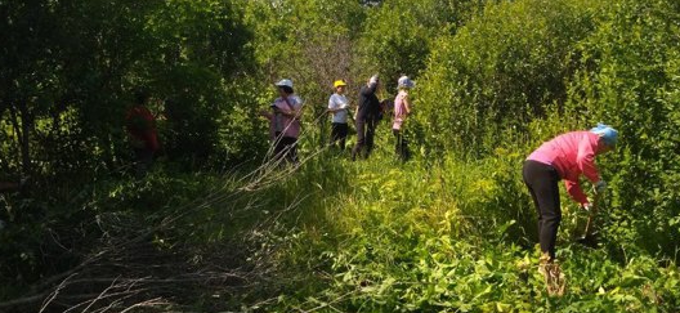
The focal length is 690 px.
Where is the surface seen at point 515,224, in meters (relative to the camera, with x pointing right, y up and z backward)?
(1.53, -0.60, -6.05)

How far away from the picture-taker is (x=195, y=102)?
8.76m

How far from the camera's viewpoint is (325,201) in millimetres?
6538

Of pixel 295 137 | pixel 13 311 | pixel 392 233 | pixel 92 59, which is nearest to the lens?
pixel 13 311

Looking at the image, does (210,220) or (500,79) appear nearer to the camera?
(210,220)

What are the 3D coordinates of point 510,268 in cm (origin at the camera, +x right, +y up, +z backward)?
(119, -79, -484)

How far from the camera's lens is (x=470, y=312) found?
4.32 meters

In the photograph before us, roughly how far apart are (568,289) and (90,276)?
3347 mm

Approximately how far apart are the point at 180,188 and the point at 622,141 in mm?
4078

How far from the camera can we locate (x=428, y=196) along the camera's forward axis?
251 inches

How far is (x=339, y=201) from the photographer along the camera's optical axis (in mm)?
6547

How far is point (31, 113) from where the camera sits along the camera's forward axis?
22.6 feet

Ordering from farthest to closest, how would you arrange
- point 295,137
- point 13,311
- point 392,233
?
point 295,137 > point 392,233 > point 13,311

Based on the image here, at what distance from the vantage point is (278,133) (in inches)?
339

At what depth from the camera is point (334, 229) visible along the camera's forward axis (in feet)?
19.8

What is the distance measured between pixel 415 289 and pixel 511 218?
1831mm

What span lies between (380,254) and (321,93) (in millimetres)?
8318

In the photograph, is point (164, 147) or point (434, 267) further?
point (164, 147)

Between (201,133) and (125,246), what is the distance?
12.8 ft

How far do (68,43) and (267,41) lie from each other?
8.13 m

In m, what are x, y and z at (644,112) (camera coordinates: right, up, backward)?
(2.43, 0.35, -5.58)

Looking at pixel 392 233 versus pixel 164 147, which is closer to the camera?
pixel 392 233

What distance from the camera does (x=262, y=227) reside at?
19.5ft
